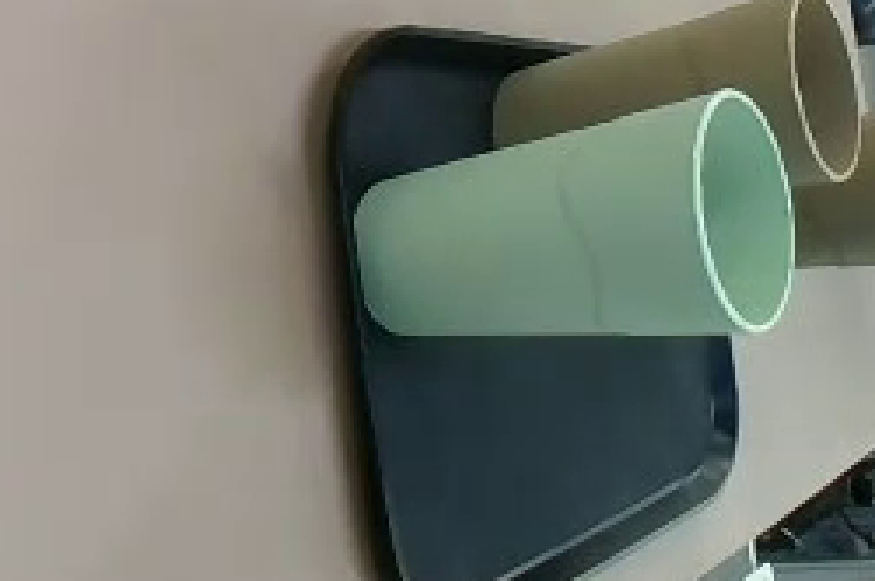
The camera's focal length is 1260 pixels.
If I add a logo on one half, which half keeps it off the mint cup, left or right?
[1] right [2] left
[2] left
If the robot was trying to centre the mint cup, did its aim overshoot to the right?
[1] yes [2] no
[2] no
